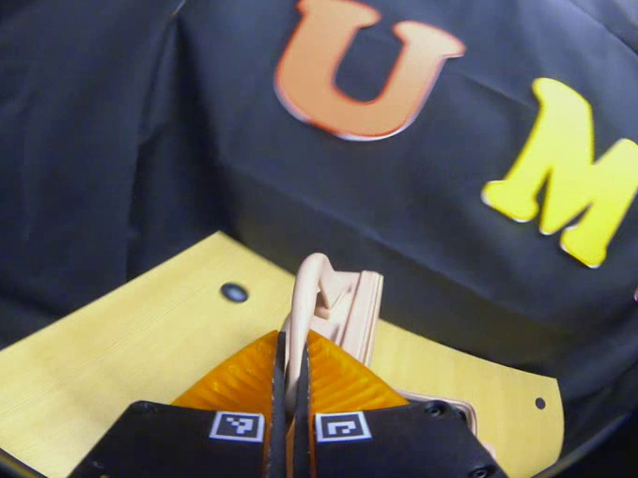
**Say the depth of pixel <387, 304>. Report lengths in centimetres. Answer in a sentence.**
The estimated depth of pixel <387, 304> from the camera is 55.5cm.

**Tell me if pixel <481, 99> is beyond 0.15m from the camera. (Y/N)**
Y

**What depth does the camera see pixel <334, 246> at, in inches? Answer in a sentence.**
Measured from the camera, pixel <334, 246> is 21.0in away.

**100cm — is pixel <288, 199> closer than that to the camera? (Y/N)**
Y

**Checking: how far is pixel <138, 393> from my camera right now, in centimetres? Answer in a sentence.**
The distance from the camera to pixel <138, 393> is 25.2cm.

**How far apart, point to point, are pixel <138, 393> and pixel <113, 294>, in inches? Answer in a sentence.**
Between pixel <138, 393> and pixel <113, 294>, the distance is 6.7in.

